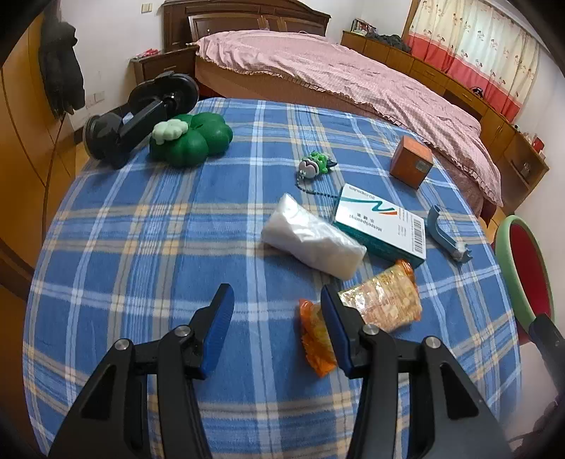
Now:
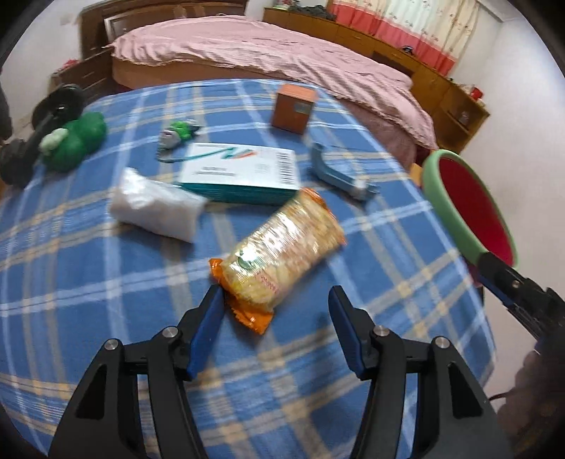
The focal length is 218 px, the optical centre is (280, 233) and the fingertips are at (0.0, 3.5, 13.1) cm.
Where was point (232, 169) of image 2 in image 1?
[378, 223]
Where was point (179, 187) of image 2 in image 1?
[336, 227]
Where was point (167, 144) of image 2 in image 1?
[307, 174]
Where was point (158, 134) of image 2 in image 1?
[291, 158]
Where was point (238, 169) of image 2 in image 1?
[383, 225]
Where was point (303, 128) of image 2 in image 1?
[418, 184]
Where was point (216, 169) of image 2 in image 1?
[366, 218]
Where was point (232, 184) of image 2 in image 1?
[377, 237]
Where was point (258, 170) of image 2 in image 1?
[398, 231]
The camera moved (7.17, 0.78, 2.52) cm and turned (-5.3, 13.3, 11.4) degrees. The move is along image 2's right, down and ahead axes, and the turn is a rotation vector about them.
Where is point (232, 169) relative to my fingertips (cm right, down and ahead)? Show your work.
Same point in image 1: (378, 223)
Lens distortion: too large to triangulate
Estimated depth ≈ 15.1 cm
Right of the camera ≈ -3.5 cm
Down from the camera ≈ -4.7 cm
From the fingertips = (right, down, depth) − fingertips = (-3.5, -4.7, 15.1) − (0.0, 3.5, 13.1) = (-3.5, -8.2, 2.0) cm
Between the fingers? no
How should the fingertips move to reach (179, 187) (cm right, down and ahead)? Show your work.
Same point in image 1: (336, 227)
Lens distortion: too large to triangulate
Estimated depth ≈ 13.9 cm
Right of the camera ≈ -7.0 cm
Down from the camera ≈ -3.3 cm
From the fingertips = (right, down, depth) − fingertips = (-7.0, -3.3, 13.9) − (0.0, 3.5, 13.1) = (-7.0, -6.8, 0.8) cm
Between the fingers? no
